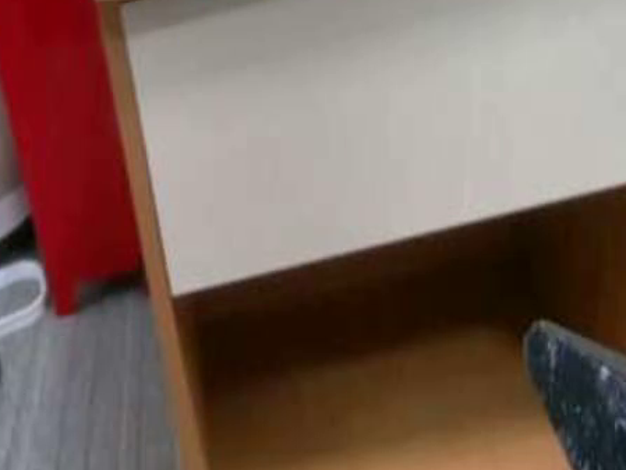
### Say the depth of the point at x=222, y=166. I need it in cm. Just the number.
41.1

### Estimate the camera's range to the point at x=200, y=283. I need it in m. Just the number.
0.438

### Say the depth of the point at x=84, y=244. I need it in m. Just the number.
0.961

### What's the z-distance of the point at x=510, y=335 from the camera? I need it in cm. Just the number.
73.6

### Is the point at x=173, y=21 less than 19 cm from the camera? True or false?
false

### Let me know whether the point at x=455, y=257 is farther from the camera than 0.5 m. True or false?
true

